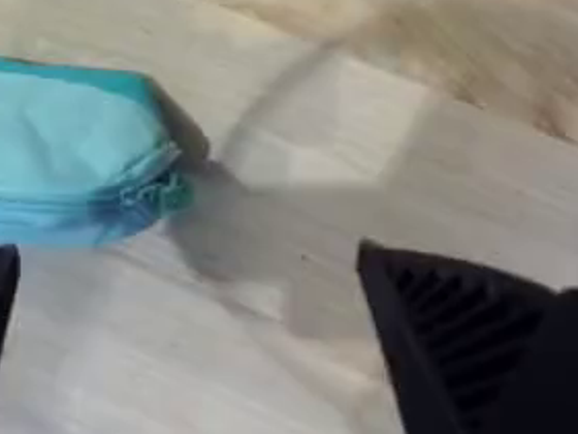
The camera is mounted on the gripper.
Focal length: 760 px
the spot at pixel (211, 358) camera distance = 38.7 cm.
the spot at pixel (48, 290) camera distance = 38.7 cm.
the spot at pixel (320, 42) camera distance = 35.5 cm.
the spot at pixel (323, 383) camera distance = 38.5 cm.
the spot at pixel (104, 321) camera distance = 38.7 cm.
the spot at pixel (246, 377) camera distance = 38.7 cm.
